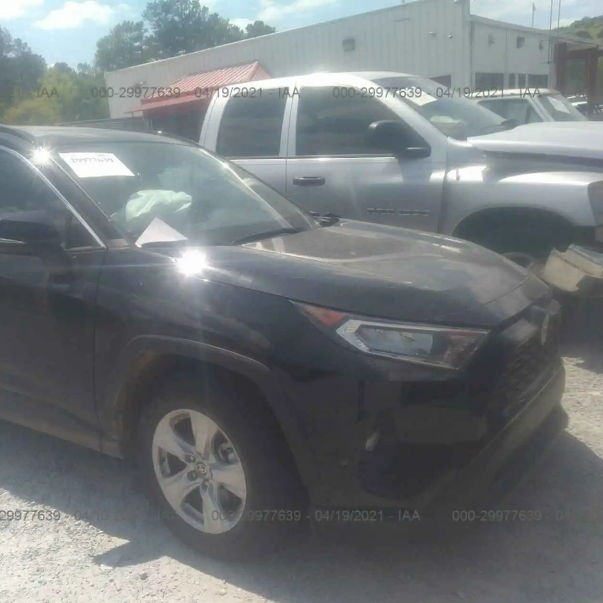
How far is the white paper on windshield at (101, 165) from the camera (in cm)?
363.5
